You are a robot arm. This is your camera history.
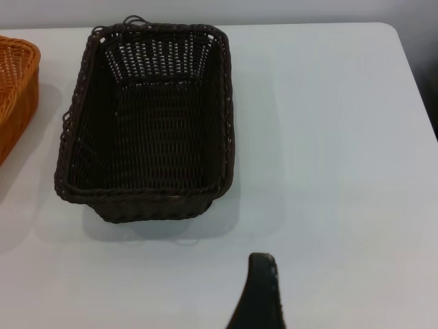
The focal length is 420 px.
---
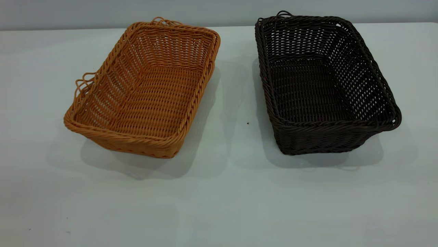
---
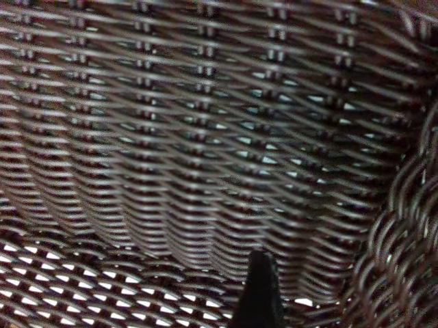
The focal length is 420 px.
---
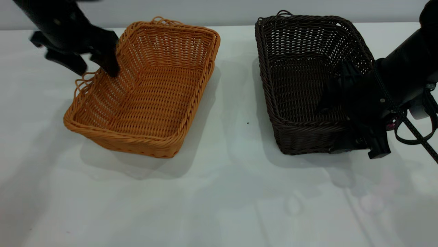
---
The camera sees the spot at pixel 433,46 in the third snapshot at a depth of 14 centimetres.
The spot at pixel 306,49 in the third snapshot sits 15 centimetres from the camera.
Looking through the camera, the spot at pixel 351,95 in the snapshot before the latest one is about 15 centimetres away.
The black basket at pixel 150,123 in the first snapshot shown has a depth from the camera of 61 centimetres.
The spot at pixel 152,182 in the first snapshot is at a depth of 55 centimetres.
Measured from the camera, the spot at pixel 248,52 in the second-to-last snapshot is 15 centimetres away.
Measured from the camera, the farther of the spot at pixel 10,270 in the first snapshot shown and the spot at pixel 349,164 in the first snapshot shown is the spot at pixel 349,164 in the first snapshot shown.
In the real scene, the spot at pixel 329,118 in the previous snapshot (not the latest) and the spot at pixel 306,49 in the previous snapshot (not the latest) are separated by 3 centimetres, point to point.
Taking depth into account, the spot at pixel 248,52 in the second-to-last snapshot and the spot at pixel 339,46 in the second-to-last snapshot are 3 centimetres apart.
